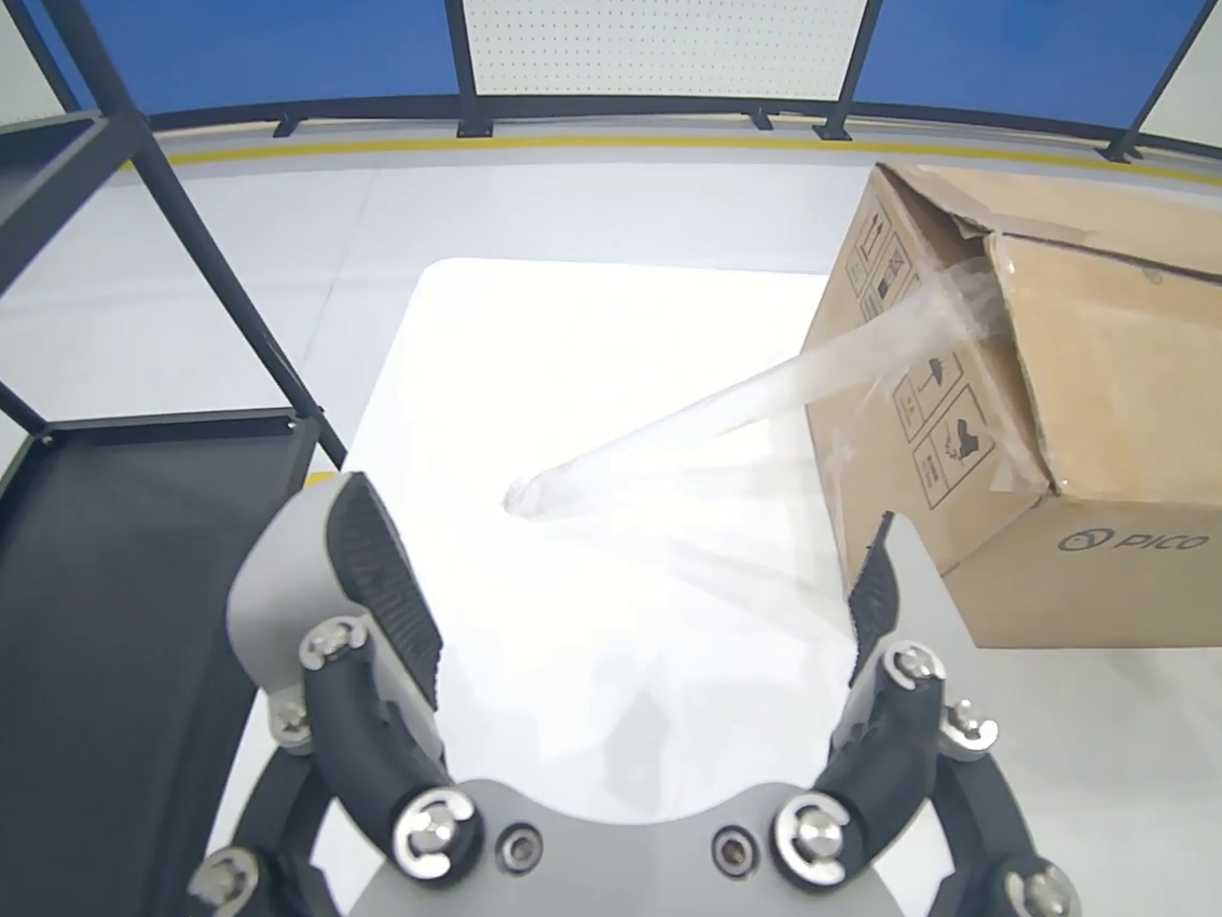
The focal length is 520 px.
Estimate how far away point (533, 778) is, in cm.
26.0
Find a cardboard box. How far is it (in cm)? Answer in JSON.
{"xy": [1093, 466], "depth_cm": 17.3}
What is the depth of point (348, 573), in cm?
9.1
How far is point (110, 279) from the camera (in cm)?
146.3
